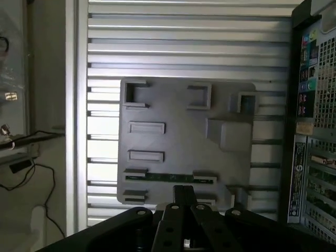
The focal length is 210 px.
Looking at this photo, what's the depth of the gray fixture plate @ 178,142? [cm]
33.5 cm
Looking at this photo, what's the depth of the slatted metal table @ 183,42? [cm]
33.6 cm
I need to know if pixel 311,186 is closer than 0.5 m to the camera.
yes
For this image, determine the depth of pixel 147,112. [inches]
13.2 in
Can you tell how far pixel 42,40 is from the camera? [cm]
117.4 cm
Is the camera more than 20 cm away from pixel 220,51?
yes
